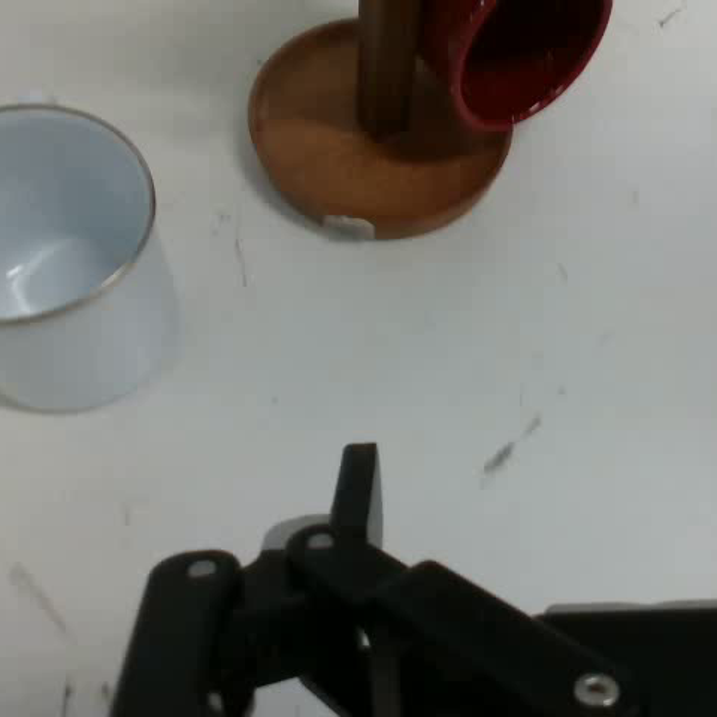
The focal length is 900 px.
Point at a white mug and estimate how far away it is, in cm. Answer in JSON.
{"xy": [30, 324], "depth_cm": 35.4}
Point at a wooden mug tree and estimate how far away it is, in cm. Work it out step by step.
Position in the image: (366, 145)
Opposite edges: (308, 33), (438, 228)
Span in pixels = sqrt((438 - 308)^2 + (228 - 33)^2) = 234 px
True span ≈ 13.9 cm
Distance from the camera = focal length * true span / span in pixels = 900 * 13.9 / 234 = 53.5 cm
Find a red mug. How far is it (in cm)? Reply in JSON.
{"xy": [505, 56], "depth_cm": 48.8}
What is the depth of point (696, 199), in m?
0.53
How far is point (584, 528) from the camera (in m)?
0.44
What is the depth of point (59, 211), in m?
0.44
